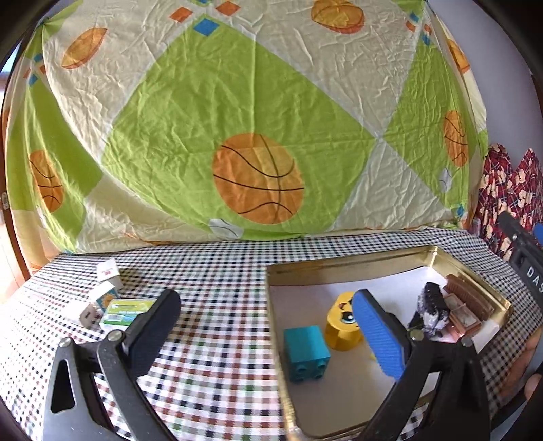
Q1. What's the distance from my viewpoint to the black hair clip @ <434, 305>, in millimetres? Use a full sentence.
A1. The black hair clip @ <434, 305> has a depth from the camera of 149 mm.

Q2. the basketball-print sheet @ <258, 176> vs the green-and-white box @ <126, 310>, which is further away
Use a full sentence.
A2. Comparing how far the basketball-print sheet @ <258, 176> and the green-and-white box @ <126, 310> are from the camera, the farther is the basketball-print sheet.

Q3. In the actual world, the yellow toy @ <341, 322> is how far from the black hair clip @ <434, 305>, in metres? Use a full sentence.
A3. The 3D distance between the yellow toy @ <341, 322> and the black hair clip @ <434, 305> comes to 0.106 m.

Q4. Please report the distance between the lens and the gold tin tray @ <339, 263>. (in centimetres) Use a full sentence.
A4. The gold tin tray @ <339, 263> has a depth from the camera of 25.3 cm.

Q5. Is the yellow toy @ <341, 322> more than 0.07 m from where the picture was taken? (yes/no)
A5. Yes

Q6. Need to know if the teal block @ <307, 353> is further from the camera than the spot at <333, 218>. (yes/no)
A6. No

